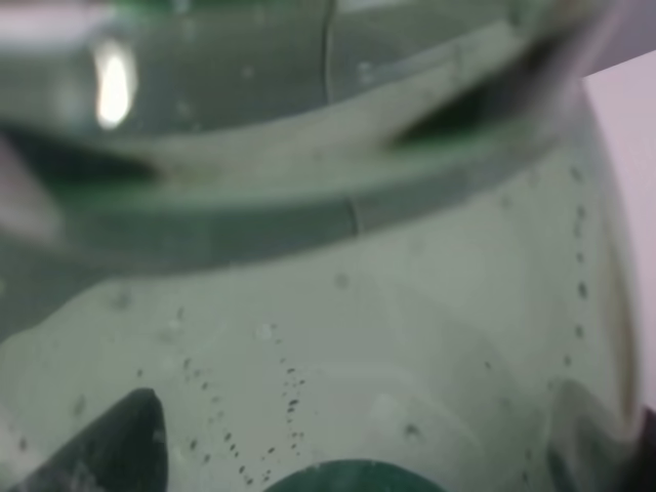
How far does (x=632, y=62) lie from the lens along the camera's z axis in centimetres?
37.9

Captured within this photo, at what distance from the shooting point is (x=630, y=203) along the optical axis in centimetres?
31.5

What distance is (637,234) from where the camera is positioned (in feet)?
0.988

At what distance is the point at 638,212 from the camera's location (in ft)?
1.020

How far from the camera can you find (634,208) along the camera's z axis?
0.313m
